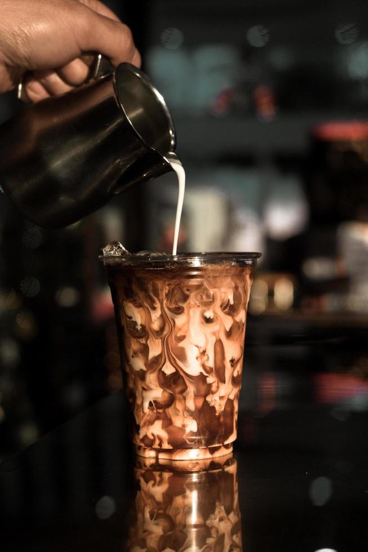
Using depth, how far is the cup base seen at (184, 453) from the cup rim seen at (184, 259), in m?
Around 0.111 m, point to point.
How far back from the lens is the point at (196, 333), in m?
Looks like 0.583 m.
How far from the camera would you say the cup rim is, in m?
0.574 m, roughly.
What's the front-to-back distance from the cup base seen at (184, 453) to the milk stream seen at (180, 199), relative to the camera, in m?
About 0.088 m.
